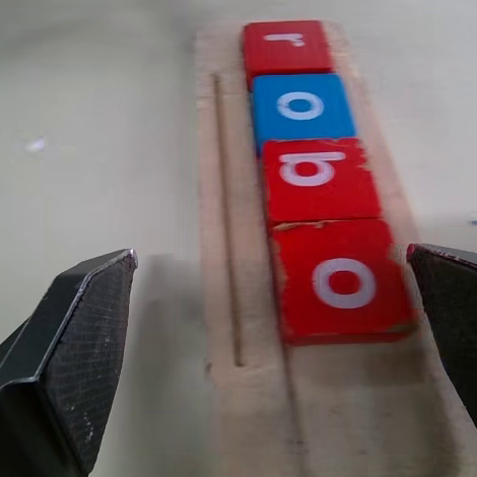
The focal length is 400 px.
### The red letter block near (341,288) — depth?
~3.8 in.

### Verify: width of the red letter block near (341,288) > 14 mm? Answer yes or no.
Yes.

